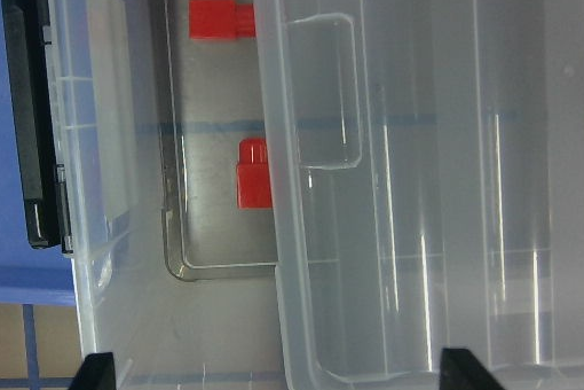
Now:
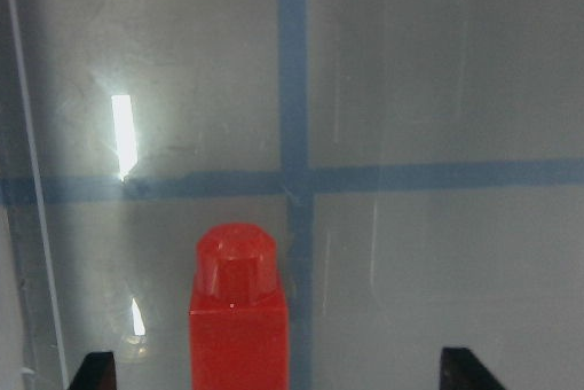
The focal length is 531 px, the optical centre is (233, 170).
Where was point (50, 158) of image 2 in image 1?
[180, 114]
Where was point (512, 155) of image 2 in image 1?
[369, 112]
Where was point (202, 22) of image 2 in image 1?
[241, 59]
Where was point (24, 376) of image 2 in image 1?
[162, 210]
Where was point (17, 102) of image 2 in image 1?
[168, 92]
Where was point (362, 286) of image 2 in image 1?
[309, 170]
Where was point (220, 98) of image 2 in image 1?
[248, 89]
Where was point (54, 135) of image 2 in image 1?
[182, 105]
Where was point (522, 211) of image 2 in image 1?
[376, 136]
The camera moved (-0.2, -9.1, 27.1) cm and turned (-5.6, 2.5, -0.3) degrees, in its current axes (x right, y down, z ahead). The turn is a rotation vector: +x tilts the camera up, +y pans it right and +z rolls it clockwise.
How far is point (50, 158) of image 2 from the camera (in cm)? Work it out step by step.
In image 1: (180, 114)
Lens distortion: small
Corrected for the turn = (180, 114) rotated by (5.6, -2.5, 0.3) degrees = (156, 60)
Parallax in x = 156 - 50 = 106 px
Pixels from centre = 156 - 233 = -77 px
Depth = (focal length · move right - pixels from centre · move ahead) / parallax = (531 · (-0.2) - (-77) · 27.1) / 106 = (-106.2 - (-2086.7)) / 106 = 1980.5 / 106 = 18.7 cm
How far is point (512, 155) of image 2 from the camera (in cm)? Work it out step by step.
In image 1: (369, 112)
Lens distortion: small
Corrected for the turn = (369, 112) rotated by (5.6, -2.5, 0.3) degrees = (347, 60)
Parallax in x = 347 - 512 = -165 px
Pixels from centre = 347 - 233 = 114 px
Depth = (focal length · move right - pixels from centre · move ahead) / parallax = (531 · (-0.2) - 114 · 27.1) / (-165) = (-106.2 - 3089.4) / (-165) = -3195.6 / (-165) = 19.4 cm
